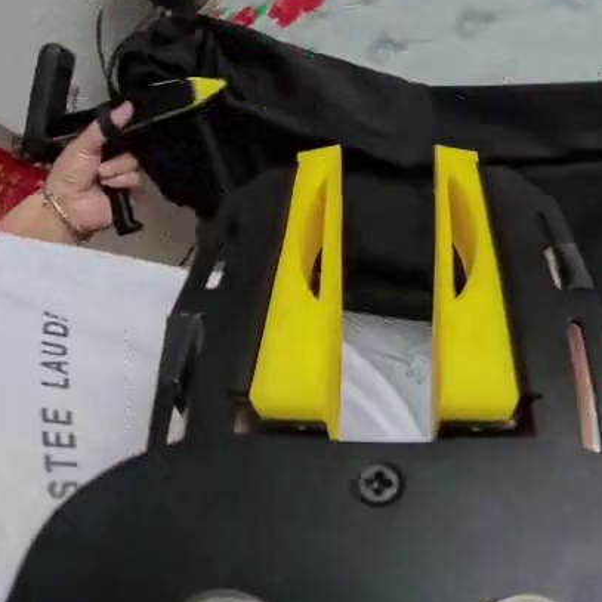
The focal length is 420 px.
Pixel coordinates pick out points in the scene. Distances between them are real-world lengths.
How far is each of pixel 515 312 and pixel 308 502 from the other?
4.8 cm

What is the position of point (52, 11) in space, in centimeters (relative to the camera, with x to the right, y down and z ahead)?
(-84.4, -82.9, 100.0)

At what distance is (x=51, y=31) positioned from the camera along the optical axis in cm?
104.5

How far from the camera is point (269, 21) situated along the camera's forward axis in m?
0.622

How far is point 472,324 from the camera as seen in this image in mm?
72

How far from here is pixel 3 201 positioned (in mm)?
1529

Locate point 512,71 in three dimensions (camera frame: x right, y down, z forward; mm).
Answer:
(186, -193, 297)

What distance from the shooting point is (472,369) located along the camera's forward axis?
6.8 cm

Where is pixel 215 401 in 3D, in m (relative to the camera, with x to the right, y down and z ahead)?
(-0.014, 0.017, 0.072)

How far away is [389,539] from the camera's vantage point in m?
0.049

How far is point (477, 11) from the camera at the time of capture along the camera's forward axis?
33.2 centimetres

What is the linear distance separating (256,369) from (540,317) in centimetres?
5.1

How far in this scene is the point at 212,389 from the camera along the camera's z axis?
7.3cm

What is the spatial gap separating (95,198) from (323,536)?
36.8 centimetres

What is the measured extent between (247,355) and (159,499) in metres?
0.029

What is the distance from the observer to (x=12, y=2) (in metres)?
0.930

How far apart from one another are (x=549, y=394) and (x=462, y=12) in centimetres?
44.3

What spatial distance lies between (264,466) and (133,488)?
0.019 metres
